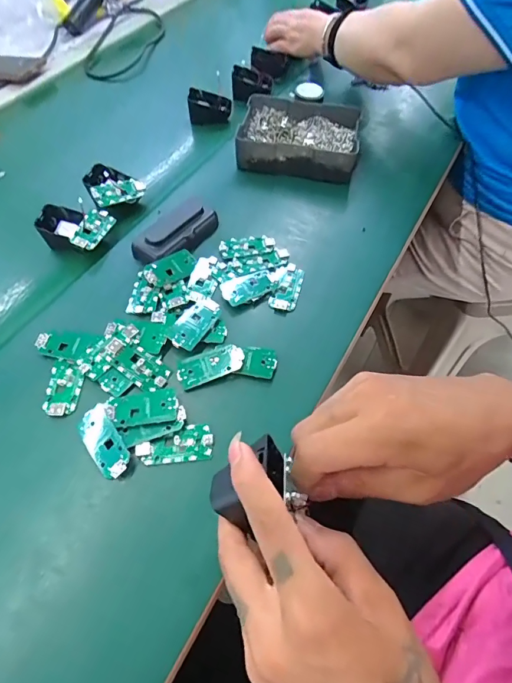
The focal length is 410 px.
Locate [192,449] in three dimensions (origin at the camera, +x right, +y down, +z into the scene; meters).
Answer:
(-0.055, 0.093, 0.353)

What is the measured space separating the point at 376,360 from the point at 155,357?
84.8cm

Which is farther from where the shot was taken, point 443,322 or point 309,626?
point 443,322

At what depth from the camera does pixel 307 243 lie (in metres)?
0.497

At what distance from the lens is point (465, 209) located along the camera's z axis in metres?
0.665

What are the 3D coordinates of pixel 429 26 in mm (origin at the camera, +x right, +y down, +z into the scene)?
(236, -430, 558)

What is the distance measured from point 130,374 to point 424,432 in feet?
0.897

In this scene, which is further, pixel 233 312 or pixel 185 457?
pixel 233 312

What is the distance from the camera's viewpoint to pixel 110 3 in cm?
90.3

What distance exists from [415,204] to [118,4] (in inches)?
33.08

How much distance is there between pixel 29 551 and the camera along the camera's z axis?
1.027 feet

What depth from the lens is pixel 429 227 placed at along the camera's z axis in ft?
2.290

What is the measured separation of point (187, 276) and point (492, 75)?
45.9 centimetres

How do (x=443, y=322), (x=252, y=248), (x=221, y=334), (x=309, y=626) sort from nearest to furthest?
(x=309, y=626)
(x=221, y=334)
(x=252, y=248)
(x=443, y=322)

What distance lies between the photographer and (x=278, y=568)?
17.9 centimetres

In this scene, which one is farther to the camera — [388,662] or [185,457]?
[185,457]

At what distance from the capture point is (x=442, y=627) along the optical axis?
1.239 ft

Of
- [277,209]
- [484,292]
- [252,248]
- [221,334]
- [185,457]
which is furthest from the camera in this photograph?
[484,292]

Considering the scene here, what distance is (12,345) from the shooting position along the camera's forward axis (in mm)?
409

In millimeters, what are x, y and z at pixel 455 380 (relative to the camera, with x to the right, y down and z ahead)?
(122, 24, 250)

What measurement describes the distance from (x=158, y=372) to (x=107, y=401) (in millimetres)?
53

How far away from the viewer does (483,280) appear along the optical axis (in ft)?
2.309

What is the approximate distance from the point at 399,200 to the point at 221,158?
0.264 meters
